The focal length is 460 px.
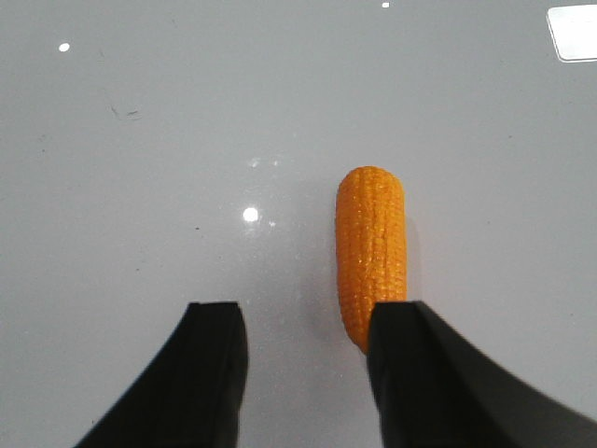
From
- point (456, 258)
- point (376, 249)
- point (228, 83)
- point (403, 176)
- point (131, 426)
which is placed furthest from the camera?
point (228, 83)

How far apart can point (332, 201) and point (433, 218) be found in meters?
0.08

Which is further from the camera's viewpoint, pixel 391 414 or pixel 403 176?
pixel 403 176

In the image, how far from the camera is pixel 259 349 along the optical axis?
32.6 centimetres

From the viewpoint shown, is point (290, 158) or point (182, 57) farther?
point (182, 57)

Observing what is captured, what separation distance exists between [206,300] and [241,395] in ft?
0.83

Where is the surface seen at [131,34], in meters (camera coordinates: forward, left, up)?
(0.520, 0.185, 0.201)

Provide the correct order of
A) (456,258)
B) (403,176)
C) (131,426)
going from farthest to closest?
1. (403,176)
2. (456,258)
3. (131,426)

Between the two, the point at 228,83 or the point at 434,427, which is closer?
the point at 434,427

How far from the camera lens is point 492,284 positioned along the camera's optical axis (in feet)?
1.07

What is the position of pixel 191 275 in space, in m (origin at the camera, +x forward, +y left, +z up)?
(0.361, 0.082, -0.049)

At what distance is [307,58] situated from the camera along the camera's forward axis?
46.2 cm

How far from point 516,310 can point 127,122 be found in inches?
14.85

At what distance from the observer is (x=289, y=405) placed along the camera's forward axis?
30.6 cm

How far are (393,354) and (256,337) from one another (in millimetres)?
249

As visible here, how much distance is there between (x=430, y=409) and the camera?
0.260 ft

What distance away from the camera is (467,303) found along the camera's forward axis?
12.65 inches

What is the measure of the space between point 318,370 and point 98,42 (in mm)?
433

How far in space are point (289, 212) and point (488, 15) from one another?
0.28 m

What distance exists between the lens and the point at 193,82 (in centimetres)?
46.8

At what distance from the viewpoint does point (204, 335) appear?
9.8 cm

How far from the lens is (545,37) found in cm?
43.1

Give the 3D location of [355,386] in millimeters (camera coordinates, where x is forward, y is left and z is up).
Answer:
(305, -40, -115)
